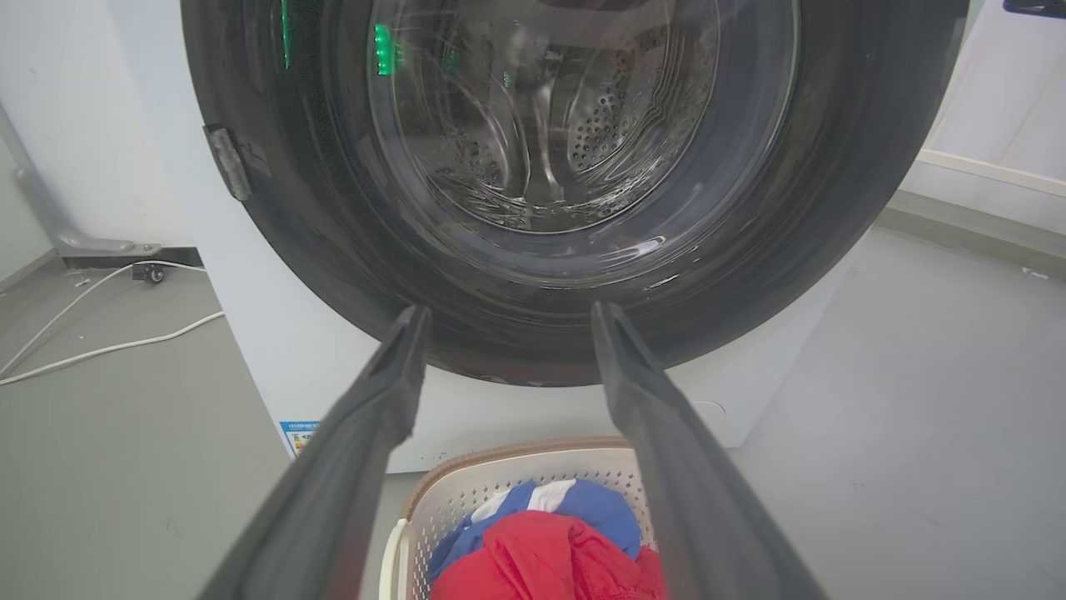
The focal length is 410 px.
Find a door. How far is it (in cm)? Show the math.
Location: (293, 217)
Opposite edges: (231, 193), (894, 193)
Apparent size = 894 − 231 = 663 px
Actual size ≈ 47.5 cm
Distance from the camera = focal length × actual size ÷ apparent size = 410 × 47.5 ÷ 663 = 29.4 cm
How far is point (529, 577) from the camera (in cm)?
34.9
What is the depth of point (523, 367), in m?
0.38
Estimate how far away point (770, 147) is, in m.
0.31
